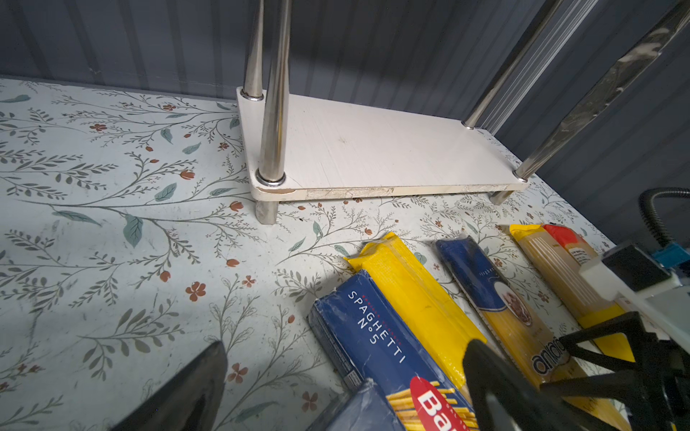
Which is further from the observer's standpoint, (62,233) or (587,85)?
(587,85)

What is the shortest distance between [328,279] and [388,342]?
0.09m

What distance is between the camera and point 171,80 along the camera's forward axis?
41.7 centimetres

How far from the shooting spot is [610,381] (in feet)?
0.62

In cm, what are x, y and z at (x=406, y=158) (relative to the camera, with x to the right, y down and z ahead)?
(9.3, -7.9, 36.8)

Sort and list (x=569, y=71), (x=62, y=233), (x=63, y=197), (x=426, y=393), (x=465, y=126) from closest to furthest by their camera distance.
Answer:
(x=426, y=393) → (x=62, y=233) → (x=63, y=197) → (x=465, y=126) → (x=569, y=71)

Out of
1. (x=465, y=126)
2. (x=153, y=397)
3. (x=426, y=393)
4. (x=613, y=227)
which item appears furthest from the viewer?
(x=613, y=227)

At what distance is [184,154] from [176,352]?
234 millimetres

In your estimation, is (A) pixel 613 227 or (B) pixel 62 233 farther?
(A) pixel 613 227

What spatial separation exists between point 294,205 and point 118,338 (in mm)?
204

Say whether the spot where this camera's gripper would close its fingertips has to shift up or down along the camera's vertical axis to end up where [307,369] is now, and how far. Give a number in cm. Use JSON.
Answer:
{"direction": "down", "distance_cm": 7.6}

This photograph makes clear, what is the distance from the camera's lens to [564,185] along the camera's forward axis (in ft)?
2.18

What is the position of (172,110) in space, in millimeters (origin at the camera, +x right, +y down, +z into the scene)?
(-266, -150, 370)

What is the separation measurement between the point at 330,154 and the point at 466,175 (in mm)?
232

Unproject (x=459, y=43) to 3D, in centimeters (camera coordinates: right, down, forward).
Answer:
(26.9, -37.8, 57.3)

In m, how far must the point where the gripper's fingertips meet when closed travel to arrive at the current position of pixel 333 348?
0.13

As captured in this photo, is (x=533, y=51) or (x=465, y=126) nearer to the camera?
(x=465, y=126)

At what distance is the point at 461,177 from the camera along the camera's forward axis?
386 mm

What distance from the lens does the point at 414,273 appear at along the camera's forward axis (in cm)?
28.6

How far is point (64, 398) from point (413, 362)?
24.7cm

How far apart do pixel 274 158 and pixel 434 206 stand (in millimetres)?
300

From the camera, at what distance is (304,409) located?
0.636 ft

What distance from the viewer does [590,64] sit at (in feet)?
2.01

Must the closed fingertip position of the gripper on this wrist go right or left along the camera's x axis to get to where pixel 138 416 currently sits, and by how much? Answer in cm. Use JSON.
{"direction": "left", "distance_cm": 5.1}

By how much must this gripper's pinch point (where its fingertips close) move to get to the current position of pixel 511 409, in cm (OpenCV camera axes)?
(4.9, 0.2, -2.4)

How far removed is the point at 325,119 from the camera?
0.36m

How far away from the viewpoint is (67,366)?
16.9cm
